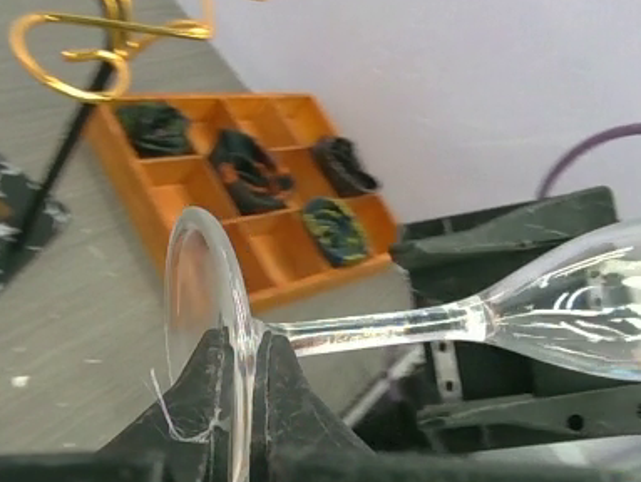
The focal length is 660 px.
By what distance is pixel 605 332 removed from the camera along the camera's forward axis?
189 mm

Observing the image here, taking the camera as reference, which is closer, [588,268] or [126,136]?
[588,268]

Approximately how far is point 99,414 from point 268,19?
62.6cm

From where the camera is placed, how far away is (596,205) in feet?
1.033

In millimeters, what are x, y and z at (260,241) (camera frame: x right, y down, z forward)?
(-68, 1, 730)

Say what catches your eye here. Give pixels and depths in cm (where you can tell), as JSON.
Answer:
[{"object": "orange compartment tray", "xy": [191, 178], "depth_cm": 70.4}, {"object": "gold wine glass rack", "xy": [107, 34]}]

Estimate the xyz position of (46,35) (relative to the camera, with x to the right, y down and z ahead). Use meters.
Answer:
(-0.313, -0.235, 0.728)

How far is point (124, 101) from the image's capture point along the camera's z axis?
0.672 m

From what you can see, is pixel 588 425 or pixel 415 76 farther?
pixel 415 76

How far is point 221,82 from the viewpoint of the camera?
0.887 metres

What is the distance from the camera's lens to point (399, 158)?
90.2cm

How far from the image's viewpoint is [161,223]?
0.615 metres

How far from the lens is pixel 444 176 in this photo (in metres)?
0.878

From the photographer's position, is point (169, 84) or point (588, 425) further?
point (169, 84)

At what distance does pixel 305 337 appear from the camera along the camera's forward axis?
0.161 metres

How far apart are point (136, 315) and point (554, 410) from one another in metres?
0.401

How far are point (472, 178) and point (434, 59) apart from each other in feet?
0.510

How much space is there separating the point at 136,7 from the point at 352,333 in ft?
2.693
